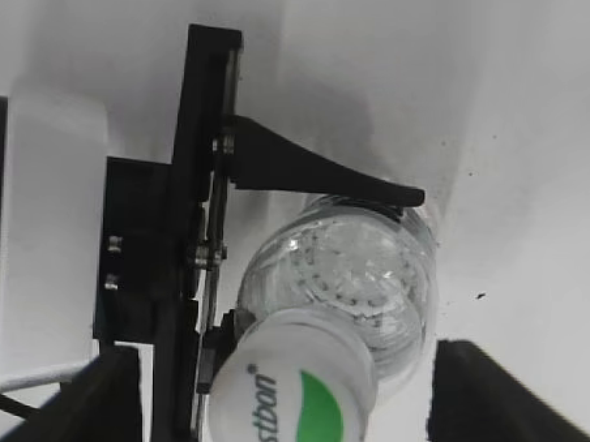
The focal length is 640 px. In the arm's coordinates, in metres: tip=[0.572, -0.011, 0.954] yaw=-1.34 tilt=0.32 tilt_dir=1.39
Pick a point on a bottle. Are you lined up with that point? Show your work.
Bottle: pixel (350, 287)
Going straight down, the gripper lands at: (288, 390)
Gap right in the picture ≈ 0.002 m
Gap up in the picture ≈ 0.001 m
Picture right, in the arm's axes = (cos(yaw), sin(yaw)) = (cos(-1.34), sin(-1.34)) = (0.229, -0.973)
Picture up, in the arm's axes = (-sin(yaw), cos(yaw)) = (0.973, 0.229)
Move = gap right × picture right + gap up × picture up = 0.002 × (0.229, -0.973) + 0.001 × (0.973, 0.229) = (0.001, -0.002) m
New position = tip + move = (0.572, -0.011) + (0.001, -0.002) = (0.573, -0.013) m
Distance to move = √(0.001² + (-0.002)²) = 0.002 m
Lined up (within 0.02 m)? 0.002 < 0.02, so yes
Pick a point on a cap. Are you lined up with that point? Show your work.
Cap: pixel (293, 413)
Going straight down, the gripper lands at: (288, 390)
Gap right in the picture ≈ 0.003 m
Gap up in the picture ≈ -0.002 m
Picture right, in the arm's axes = (cos(yaw), sin(yaw)) = (cos(-1.34), sin(-1.34)) = (0.229, -0.973)
Picture up, in the arm's axes = (-sin(yaw), cos(yaw)) = (0.973, 0.229)
Move = gap right × picture right + gap up × picture up = 0.003 × (0.229, -0.973) + (-0.002) × (0.973, 0.229) = (-0.001, -0.003) m
New position = tip + move = (0.572, -0.011) + (-0.001, -0.003) = (0.571, -0.014) m
Distance to move = √((-0.001)² + (-0.003)²) = 0.003 m
Lined up (within 0.02 m)? 0.003 < 0.02, so yes
